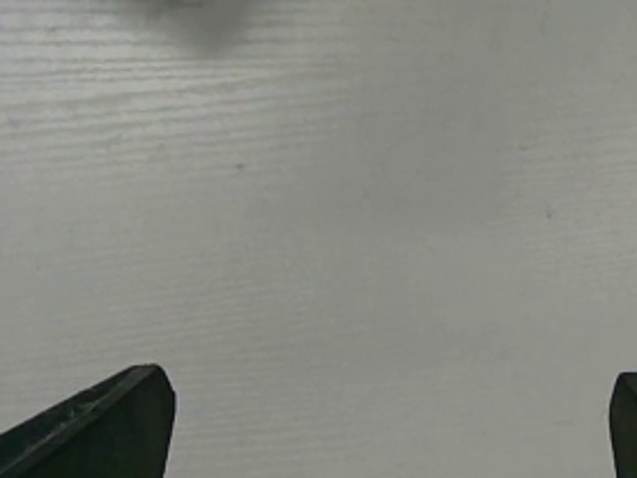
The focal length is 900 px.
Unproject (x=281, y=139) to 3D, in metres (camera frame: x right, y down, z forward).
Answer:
(-0.012, -0.035, 0.320)

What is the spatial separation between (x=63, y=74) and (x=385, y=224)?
0.120m

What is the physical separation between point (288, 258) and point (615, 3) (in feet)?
0.507

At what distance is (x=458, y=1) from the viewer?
327 millimetres

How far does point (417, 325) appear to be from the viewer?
1.046ft

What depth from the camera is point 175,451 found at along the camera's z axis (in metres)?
0.312

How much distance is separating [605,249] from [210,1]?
16.7cm

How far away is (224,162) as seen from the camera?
31.9cm

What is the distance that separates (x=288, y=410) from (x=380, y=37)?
13.6cm

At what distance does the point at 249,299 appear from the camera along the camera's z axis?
31.6 cm

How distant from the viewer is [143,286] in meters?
0.315

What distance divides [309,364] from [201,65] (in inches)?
4.33

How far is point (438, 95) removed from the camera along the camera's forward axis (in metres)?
0.324

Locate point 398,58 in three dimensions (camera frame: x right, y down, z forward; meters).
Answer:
(0.029, -0.064, 0.324)

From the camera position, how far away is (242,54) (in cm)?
32.1

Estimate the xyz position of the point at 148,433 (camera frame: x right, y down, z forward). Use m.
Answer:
(-0.026, 0.030, 0.143)

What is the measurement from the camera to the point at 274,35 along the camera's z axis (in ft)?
1.058

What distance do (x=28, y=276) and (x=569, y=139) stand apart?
196 mm
